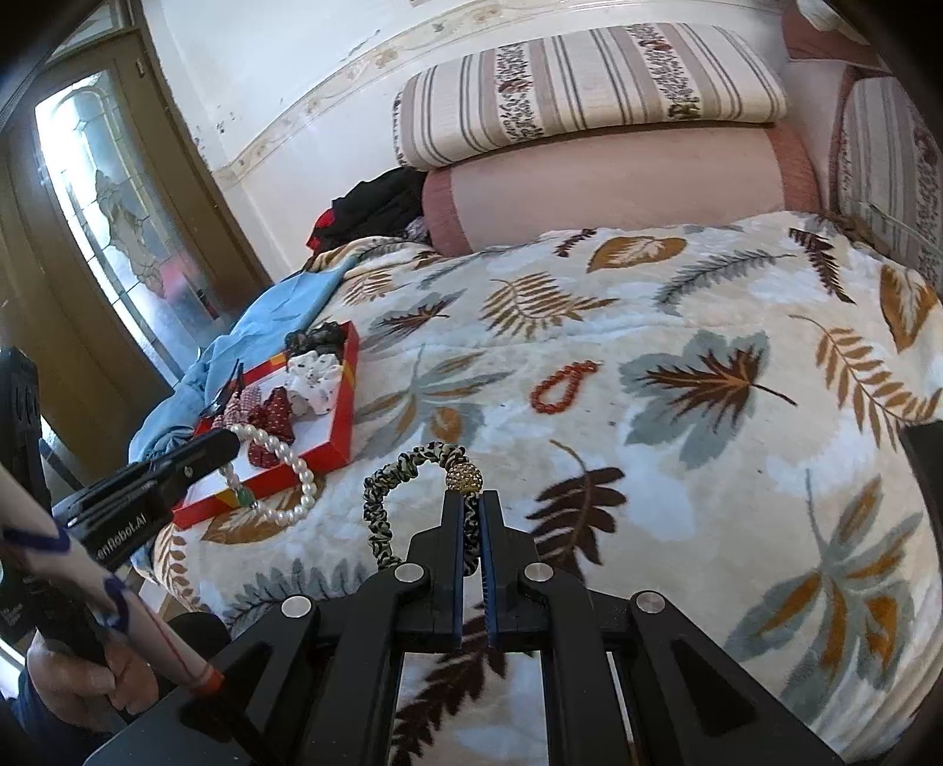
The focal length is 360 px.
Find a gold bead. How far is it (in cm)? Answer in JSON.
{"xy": [463, 477], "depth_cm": 12.9}
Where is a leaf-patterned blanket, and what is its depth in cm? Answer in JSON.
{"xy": [728, 466], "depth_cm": 18.0}
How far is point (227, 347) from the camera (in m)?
0.651
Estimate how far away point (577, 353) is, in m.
0.314
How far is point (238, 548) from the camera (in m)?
0.267
